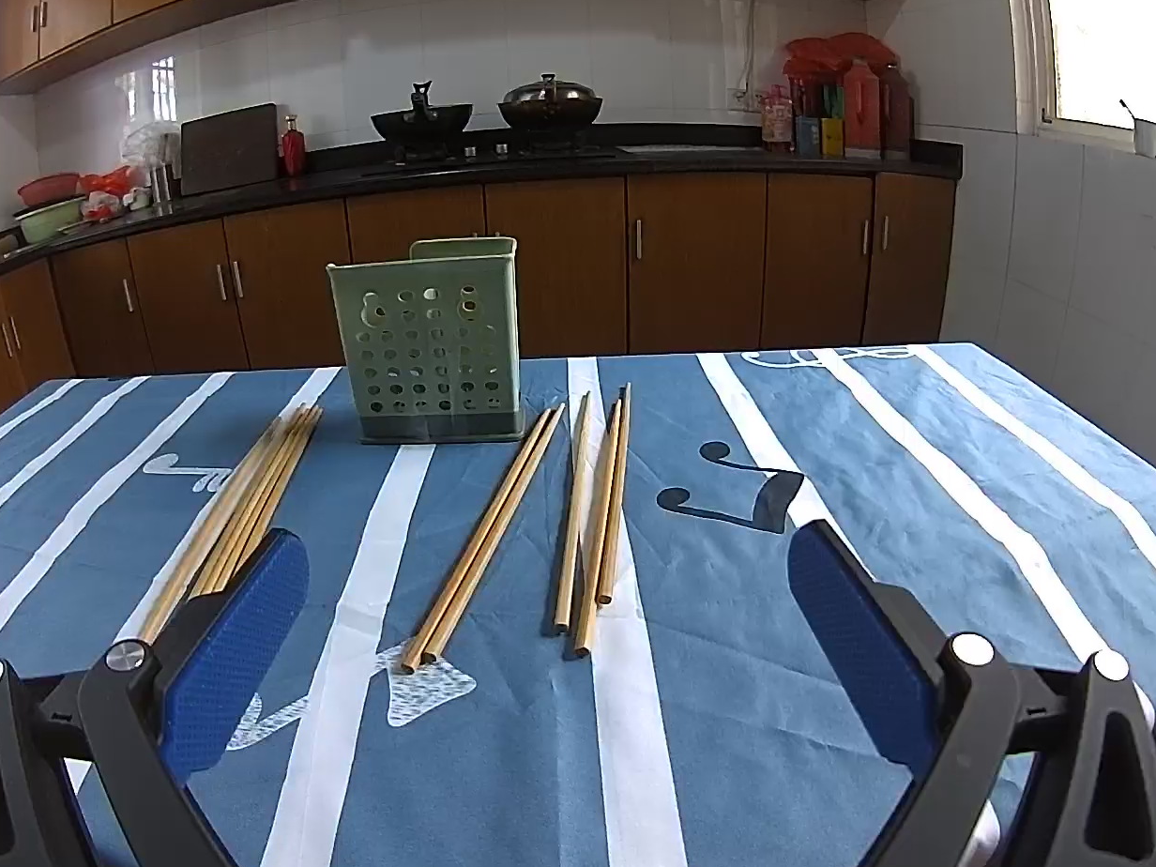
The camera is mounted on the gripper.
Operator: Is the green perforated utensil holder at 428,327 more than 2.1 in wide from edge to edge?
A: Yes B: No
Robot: A
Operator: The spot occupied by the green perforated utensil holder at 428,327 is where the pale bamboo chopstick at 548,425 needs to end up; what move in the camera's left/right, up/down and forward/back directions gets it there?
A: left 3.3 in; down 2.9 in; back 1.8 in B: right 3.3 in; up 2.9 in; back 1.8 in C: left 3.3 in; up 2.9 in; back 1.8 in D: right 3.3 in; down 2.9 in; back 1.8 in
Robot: C
